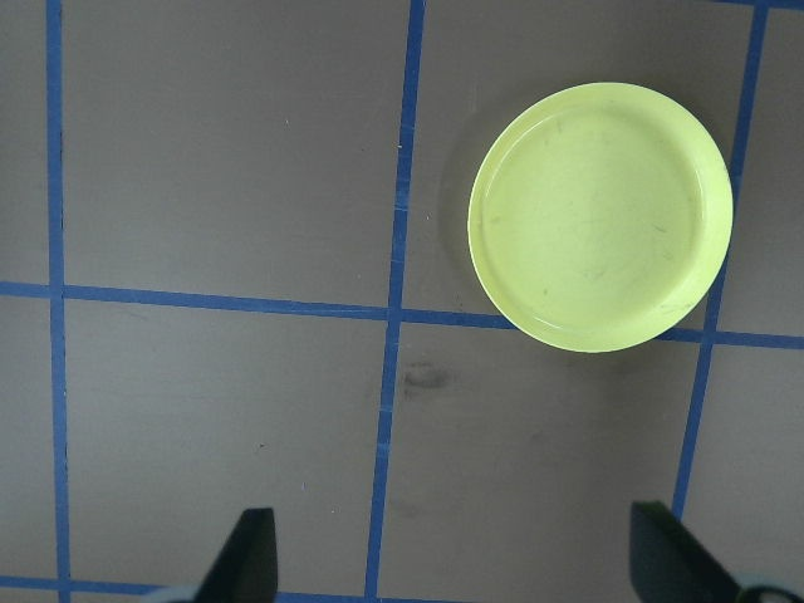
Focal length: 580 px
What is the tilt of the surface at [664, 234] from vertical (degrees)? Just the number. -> 88
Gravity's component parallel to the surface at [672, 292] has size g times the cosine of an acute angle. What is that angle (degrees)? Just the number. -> 67
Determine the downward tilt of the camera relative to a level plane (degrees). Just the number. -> 79
